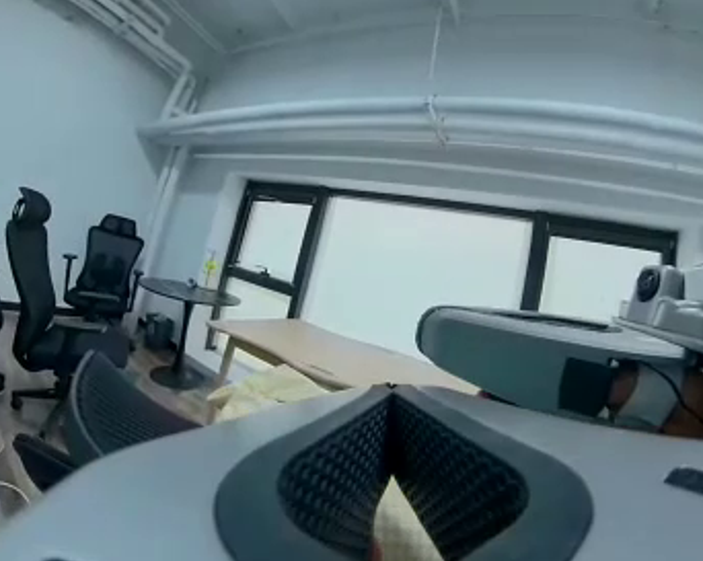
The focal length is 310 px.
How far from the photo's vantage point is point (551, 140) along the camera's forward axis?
1320 mm

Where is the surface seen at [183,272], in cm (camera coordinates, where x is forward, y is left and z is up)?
(305.4, 172.4, 5.5)

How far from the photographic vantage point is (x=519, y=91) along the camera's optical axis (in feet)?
5.318

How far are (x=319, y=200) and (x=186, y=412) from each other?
2.010m

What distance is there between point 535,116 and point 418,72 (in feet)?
3.764

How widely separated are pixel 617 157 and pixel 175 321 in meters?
3.925

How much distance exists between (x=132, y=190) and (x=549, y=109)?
150.69 inches

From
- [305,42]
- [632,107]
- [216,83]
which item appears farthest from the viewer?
[216,83]

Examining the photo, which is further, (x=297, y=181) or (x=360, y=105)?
(x=297, y=181)

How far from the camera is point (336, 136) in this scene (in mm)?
2099

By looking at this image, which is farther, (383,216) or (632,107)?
(383,216)

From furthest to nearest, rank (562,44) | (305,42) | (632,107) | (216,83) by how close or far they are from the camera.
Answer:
(216,83)
(305,42)
(562,44)
(632,107)

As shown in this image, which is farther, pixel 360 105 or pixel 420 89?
pixel 420 89

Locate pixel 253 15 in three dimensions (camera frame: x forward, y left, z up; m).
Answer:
(2.495, 1.093, 2.688)

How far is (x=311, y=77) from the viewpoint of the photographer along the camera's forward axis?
240.4 centimetres

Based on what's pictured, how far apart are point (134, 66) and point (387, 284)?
11.320ft

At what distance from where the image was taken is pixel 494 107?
4.156 ft

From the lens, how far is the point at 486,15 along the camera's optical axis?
68.40 inches

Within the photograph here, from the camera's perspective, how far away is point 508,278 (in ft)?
6.515

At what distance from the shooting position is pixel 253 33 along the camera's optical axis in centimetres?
277.4

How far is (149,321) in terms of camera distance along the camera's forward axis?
2973 mm

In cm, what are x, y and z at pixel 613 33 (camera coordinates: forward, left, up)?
(130.3, -181.4, 169.8)

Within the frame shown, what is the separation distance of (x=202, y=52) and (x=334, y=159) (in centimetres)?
242.1
